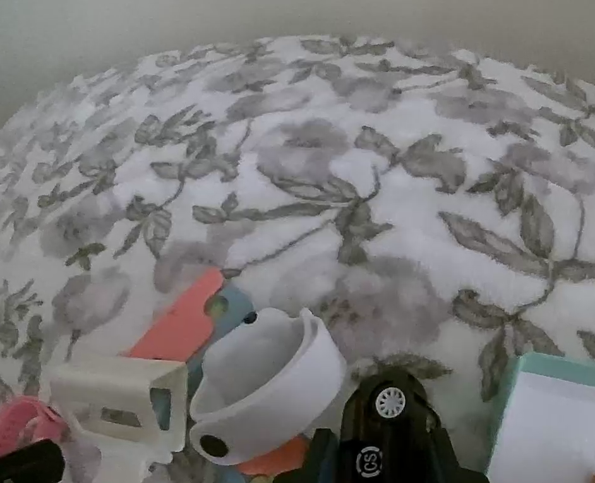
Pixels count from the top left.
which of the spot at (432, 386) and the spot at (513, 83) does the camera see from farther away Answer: The spot at (513, 83).
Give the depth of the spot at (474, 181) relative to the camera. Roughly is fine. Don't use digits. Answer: Nineteen centimetres.
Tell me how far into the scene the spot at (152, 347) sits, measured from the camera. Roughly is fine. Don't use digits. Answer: Sixteen centimetres.
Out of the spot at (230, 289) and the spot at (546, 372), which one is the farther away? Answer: The spot at (230, 289).
